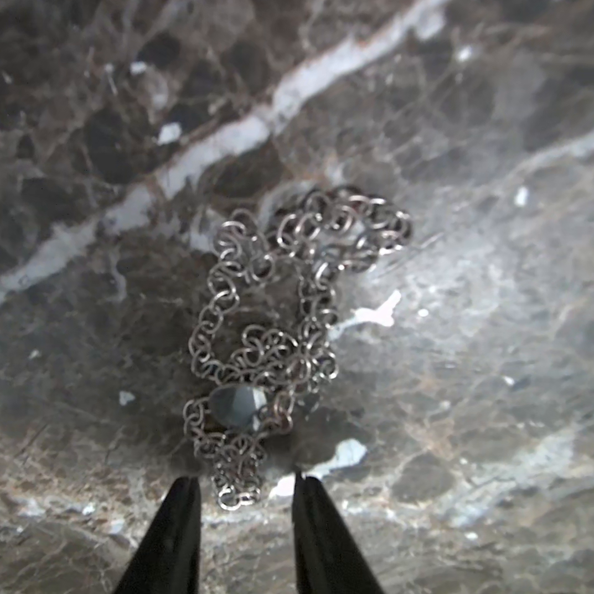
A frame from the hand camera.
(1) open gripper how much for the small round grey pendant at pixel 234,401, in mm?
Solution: I'd put it at 13mm.
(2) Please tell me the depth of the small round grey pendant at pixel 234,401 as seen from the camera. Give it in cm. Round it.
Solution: Close to 10cm.
